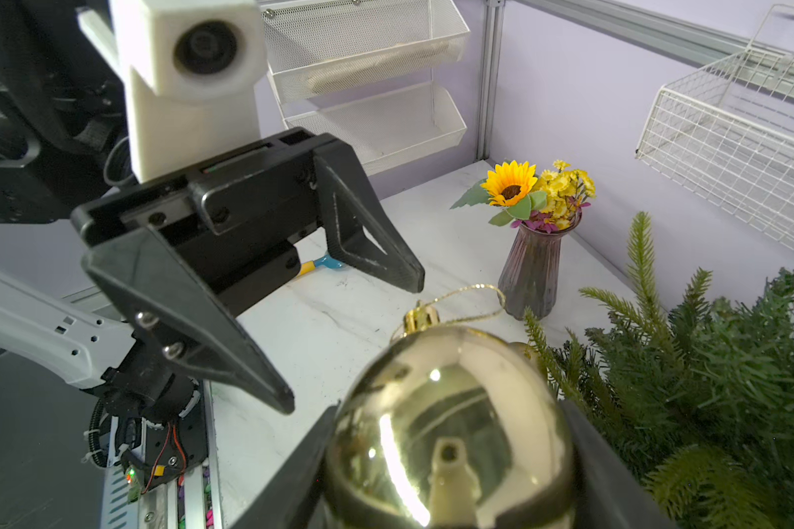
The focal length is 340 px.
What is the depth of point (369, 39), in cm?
60.4
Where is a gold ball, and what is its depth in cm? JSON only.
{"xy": [423, 455], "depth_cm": 5.7}
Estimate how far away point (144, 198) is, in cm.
13.5
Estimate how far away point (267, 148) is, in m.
0.16
